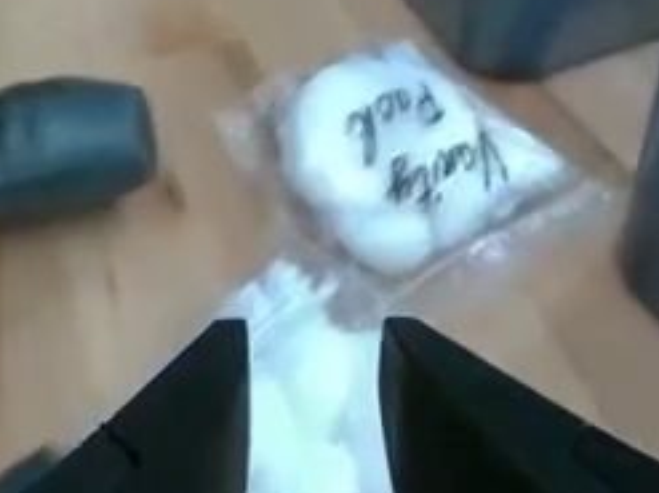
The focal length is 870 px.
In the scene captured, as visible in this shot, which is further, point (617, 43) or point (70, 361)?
point (617, 43)

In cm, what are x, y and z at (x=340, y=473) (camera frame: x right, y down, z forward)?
(0.2, 5.4, 21.3)

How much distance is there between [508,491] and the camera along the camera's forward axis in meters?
0.07

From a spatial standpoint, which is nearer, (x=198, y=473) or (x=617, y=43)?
(x=198, y=473)

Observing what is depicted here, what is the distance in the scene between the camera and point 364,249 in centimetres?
26.6

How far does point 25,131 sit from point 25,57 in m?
0.09

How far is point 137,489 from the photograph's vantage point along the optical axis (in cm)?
6.4

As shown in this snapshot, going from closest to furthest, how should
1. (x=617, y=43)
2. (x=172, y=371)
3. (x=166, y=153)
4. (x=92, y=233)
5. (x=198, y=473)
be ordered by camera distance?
(x=198, y=473) < (x=172, y=371) < (x=92, y=233) < (x=166, y=153) < (x=617, y=43)

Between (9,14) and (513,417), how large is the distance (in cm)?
33.0

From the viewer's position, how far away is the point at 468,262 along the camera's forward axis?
0.921 feet

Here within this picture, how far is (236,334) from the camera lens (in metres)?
0.10

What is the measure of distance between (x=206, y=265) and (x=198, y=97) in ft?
0.25

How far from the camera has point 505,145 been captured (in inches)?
11.22

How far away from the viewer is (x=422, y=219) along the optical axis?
0.873ft

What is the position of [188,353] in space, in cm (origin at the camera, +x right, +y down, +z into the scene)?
(-1.5, 1.1, 9.4)

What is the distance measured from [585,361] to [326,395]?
8.5cm

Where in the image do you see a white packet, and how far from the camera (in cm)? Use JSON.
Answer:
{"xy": [294, 409], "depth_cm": 22.2}

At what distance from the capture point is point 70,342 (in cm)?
26.1
